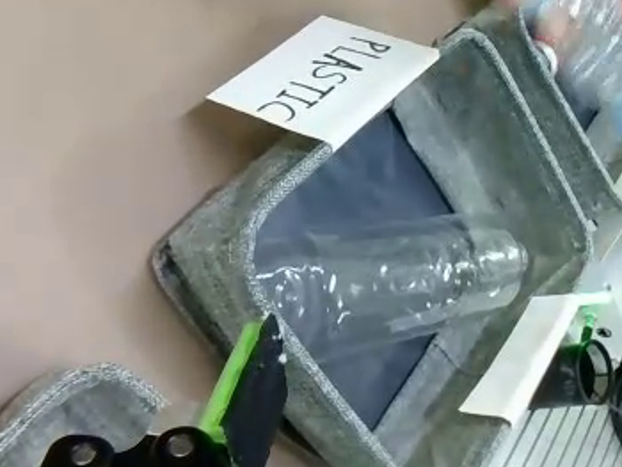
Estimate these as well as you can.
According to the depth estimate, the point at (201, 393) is 38.2 cm from the camera.
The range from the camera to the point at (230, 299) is 33.1 cm.
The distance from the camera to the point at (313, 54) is 41.4 cm.
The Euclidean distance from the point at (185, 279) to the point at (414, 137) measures 24.4 cm.
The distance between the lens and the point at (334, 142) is 34.6 cm.
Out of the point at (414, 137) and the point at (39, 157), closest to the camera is the point at (39, 157).
